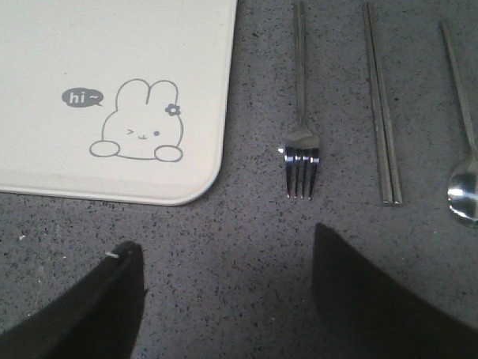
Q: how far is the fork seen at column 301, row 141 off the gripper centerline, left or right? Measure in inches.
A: right: 2.1
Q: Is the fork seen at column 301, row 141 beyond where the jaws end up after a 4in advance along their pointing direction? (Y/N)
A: Y
